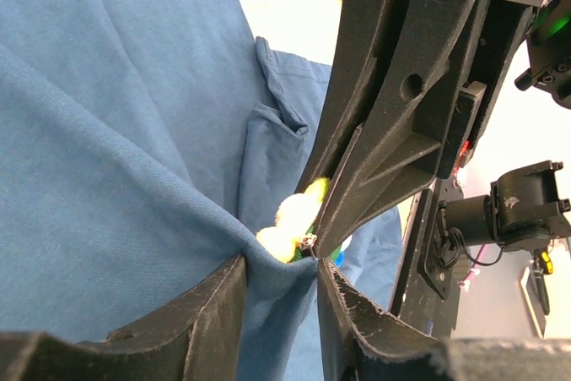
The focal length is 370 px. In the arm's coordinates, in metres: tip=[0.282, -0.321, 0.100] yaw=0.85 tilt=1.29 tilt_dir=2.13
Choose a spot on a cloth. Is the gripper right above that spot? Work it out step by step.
Cloth: pixel (127, 122)
Spot straight below the gripper: (281, 264)
Error right in the image ≈ -0.044 m
Error up in the image ≈ 0.083 m
Image right, in the arm's axes = (cos(yaw), sin(yaw)) = (cos(0.85), sin(0.85)) = (0.660, 0.751)
Image up, in the arm's axes = (-sin(yaw), cos(yaw)) = (-0.751, 0.660)
Move = error right × image right + error up × image up = -0.044 × (0.660, 0.751) + 0.083 × (-0.751, 0.660) = (-0.091, 0.022) m
New position = tip + move = (0.282, -0.321) + (-0.091, 0.022) = (0.191, -0.299) m
Length of the move = √((-0.091)² + 0.022²) = 0.094 m
Lined up (within 0.02 m)? 0.094 ≥ 0.02, so no
